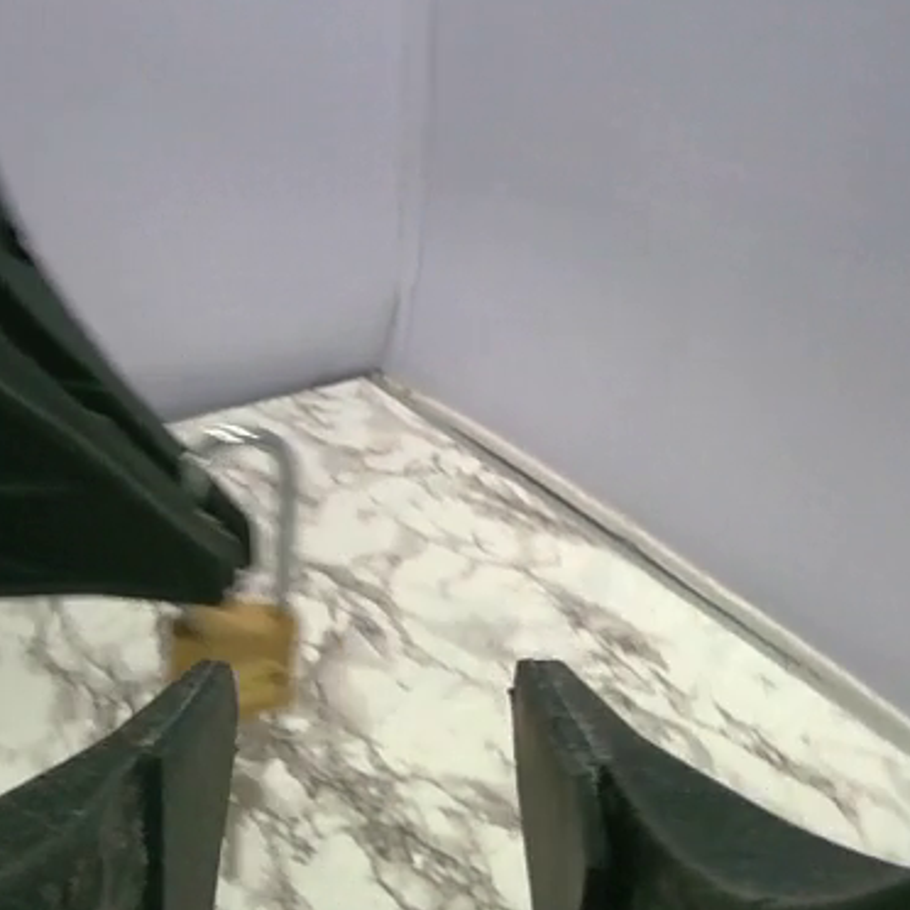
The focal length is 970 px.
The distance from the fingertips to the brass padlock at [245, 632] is 6.9 cm.
